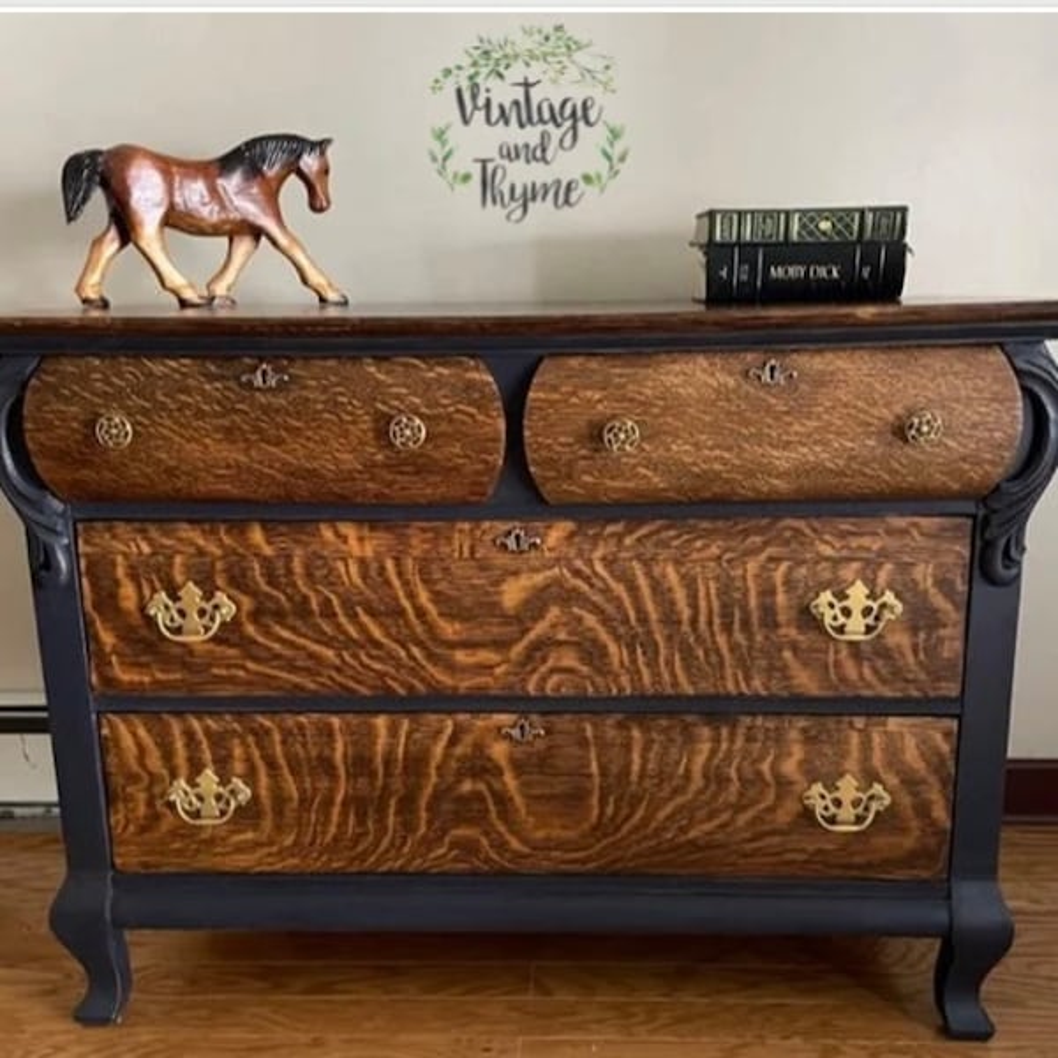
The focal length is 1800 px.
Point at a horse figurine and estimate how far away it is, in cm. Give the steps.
Location: (196, 212)
Edges: (69, 216), (327, 205)
Apparent size = √((327 - 69)² + (216 - 205)²) = 258 px
True size ≈ 29.4 cm
Depth = focal length · true size / apparent size = 1800 · 29.4 / 258 = 205.1 cm
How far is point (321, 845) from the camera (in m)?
1.97
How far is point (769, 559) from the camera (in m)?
1.88
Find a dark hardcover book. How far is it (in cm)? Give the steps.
Location: (801, 226)
Edges: (695, 228), (907, 223)
Apparent size = √((907 - 695)² + (228 - 223)²) = 212 px
True size ≈ 23.6 cm
Depth = focal length · true size / apparent size = 1800 · 23.6 / 212 = 200.4 cm
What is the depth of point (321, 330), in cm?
181.9
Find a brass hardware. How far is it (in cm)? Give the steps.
Location: (189, 614)
Edges: (147, 614), (233, 612)
Apparent size = √((233 - 147)² + (614 - 612)²) = 86 px
True size ≈ 9.2 cm
Depth = focal length · true size / apparent size = 1800 · 9.2 / 86 = 192.6 cm
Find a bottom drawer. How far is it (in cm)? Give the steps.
Location: (531, 797)
Edges: (108, 783), (947, 797)
Apparent size = √((947 - 108)² + (797 - 783)²) = 839 px
True size ≈ 90.8 cm
Depth = focal length · true size / apparent size = 1800 · 90.8 / 839 = 194.8 cm
